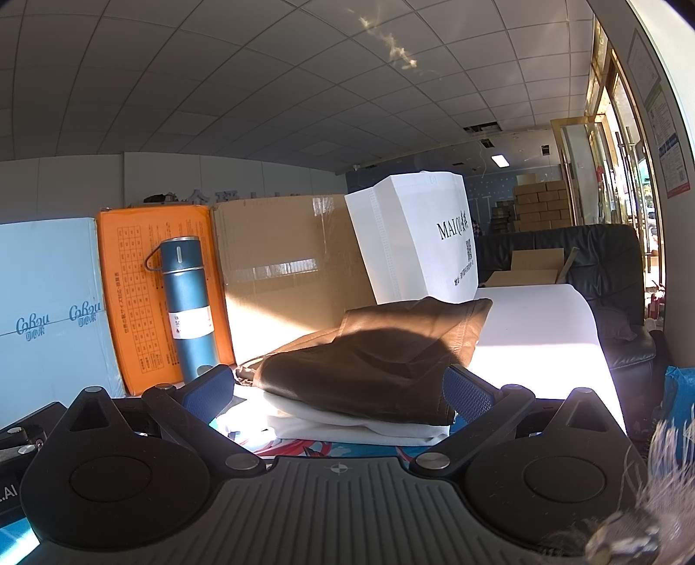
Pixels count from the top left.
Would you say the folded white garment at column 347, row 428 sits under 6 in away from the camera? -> No.
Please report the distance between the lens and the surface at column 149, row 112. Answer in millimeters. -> 2551 mm from the camera.
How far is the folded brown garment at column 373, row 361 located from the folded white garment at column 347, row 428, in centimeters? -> About 8 cm apart.
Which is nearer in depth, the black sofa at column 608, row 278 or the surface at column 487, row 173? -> The black sofa at column 608, row 278 is nearer.
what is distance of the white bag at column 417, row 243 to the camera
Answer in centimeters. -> Around 48 cm.
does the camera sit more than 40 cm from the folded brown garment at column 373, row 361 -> No.
